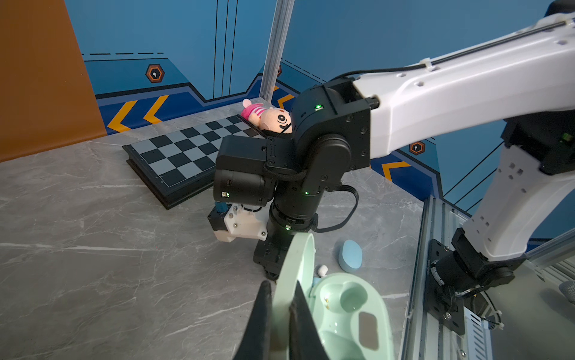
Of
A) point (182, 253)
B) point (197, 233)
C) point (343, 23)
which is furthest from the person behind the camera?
point (343, 23)

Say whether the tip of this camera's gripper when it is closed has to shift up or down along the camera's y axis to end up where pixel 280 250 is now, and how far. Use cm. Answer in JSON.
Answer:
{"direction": "down", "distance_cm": 4.2}

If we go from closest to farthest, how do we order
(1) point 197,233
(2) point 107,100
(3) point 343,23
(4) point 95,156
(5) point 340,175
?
(5) point 340,175
(1) point 197,233
(4) point 95,156
(2) point 107,100
(3) point 343,23

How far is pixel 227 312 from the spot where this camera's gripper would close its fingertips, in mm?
254

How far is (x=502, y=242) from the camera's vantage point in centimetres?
29.9

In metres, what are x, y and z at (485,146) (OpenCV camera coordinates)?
(0.560, -0.075, 0.548)

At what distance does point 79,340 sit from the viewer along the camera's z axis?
237mm

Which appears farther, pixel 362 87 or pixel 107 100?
pixel 107 100

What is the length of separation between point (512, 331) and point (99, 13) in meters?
0.990

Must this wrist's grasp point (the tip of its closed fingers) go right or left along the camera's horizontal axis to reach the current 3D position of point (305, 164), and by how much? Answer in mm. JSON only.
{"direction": "right", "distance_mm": 24}

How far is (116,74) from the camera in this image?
450 mm

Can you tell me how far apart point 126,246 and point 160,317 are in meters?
0.121

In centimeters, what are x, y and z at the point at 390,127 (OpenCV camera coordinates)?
(9.0, -3.7, 16.4)

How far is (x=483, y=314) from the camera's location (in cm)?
41.1

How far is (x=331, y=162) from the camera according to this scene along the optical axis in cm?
17.2

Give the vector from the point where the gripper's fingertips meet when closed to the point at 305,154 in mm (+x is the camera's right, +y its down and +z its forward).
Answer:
(23, -70, 90)

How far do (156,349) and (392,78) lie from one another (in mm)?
383

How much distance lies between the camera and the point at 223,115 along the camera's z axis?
0.670 meters

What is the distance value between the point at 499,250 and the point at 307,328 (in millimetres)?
412

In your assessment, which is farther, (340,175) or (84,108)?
(84,108)

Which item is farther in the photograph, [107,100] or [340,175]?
[107,100]

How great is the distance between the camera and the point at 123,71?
45.9 centimetres

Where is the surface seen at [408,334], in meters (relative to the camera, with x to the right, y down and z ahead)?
(0.221, 0.255, 0.348)

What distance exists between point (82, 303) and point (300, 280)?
13.05 inches

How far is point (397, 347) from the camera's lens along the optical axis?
32.6 centimetres

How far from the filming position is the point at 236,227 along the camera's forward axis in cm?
29.2

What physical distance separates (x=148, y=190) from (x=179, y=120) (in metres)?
0.267
